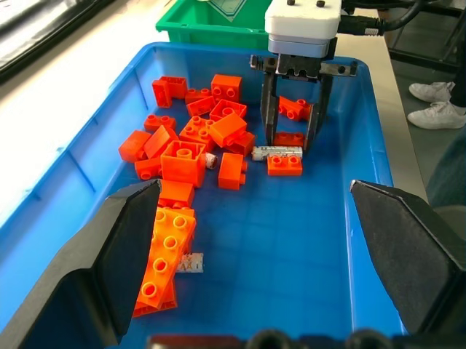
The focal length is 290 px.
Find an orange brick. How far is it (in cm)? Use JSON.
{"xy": [279, 165], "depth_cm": 24.8}
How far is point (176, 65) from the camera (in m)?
0.313
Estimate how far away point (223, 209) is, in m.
0.233
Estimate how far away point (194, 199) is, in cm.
23.9
